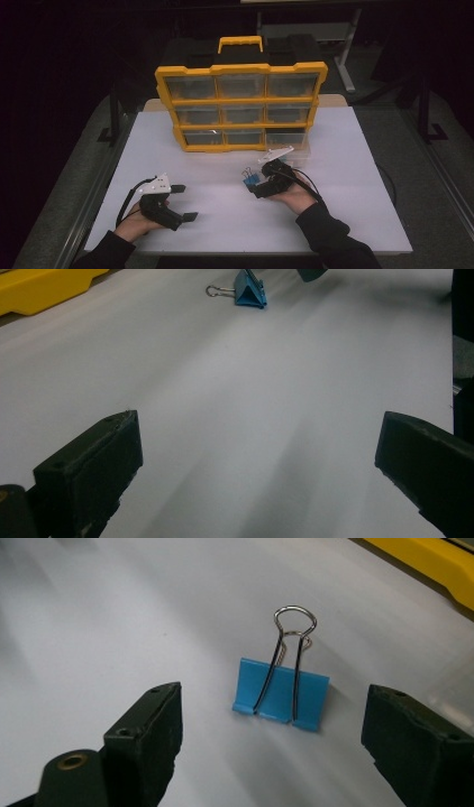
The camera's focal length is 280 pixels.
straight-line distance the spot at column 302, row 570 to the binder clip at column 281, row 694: 9.4 centimeters
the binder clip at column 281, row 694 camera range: 13.1 centimeters
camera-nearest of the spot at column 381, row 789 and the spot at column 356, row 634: the spot at column 381, row 789
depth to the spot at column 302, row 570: 18.2 centimeters
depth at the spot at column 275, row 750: 13.3 centimeters
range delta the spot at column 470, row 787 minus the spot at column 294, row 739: -7.3 centimeters
